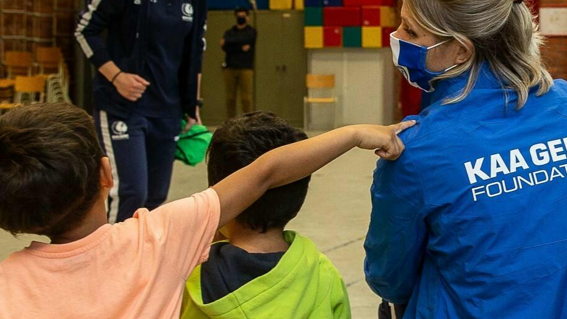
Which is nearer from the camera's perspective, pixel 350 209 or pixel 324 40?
pixel 350 209

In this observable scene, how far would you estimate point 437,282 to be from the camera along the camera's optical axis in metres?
1.81

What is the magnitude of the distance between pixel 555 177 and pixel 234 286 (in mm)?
555

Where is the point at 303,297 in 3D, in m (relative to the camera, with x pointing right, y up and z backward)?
(0.03, -0.22, -1.75)

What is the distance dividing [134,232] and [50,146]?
177 mm

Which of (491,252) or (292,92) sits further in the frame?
(292,92)

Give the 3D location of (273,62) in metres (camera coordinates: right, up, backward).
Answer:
(-0.14, 1.41, -15.93)

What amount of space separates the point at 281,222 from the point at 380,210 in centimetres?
17

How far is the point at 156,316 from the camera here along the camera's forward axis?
1640 millimetres

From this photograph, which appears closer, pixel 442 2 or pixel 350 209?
pixel 442 2

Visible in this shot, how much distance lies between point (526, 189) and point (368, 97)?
1391 cm

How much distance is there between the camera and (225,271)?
1777 millimetres

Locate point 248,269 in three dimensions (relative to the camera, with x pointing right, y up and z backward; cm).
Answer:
(-6, -18, -177)

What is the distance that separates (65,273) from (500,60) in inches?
31.3

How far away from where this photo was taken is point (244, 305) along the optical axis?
5.56ft

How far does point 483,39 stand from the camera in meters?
1.82

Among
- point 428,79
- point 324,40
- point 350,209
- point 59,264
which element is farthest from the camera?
point 324,40

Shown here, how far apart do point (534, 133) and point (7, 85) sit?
40.8 ft

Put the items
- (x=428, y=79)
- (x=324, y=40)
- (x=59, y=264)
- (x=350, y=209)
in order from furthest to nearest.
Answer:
(x=324, y=40) → (x=350, y=209) → (x=428, y=79) → (x=59, y=264)

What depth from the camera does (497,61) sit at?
182cm

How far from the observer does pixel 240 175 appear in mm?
1709

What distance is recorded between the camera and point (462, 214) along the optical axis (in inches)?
68.2

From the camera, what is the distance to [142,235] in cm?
163
